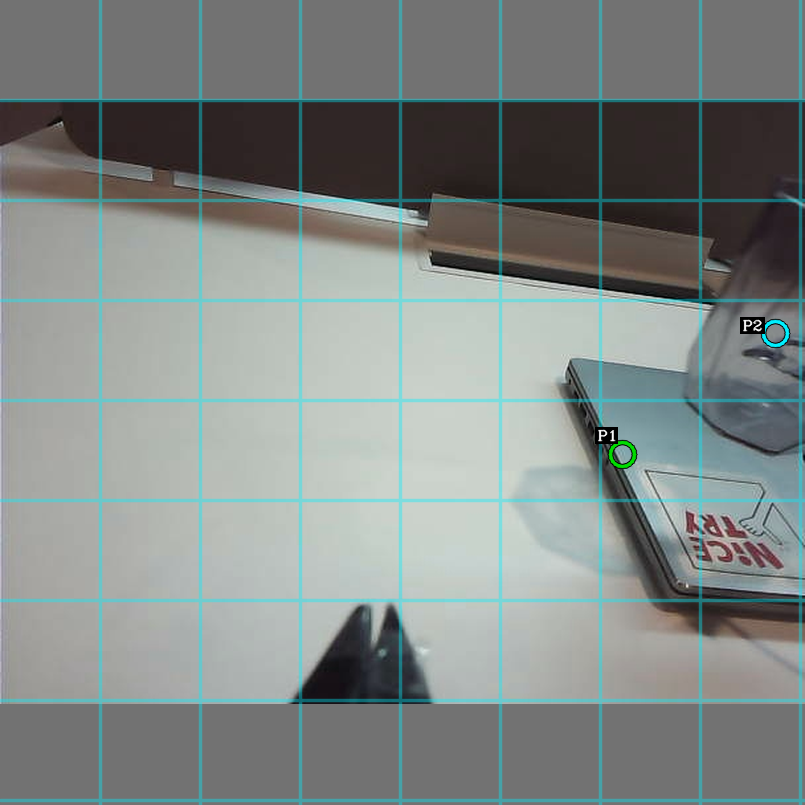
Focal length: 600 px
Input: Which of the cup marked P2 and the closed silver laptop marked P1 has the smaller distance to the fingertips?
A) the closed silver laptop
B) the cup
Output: B
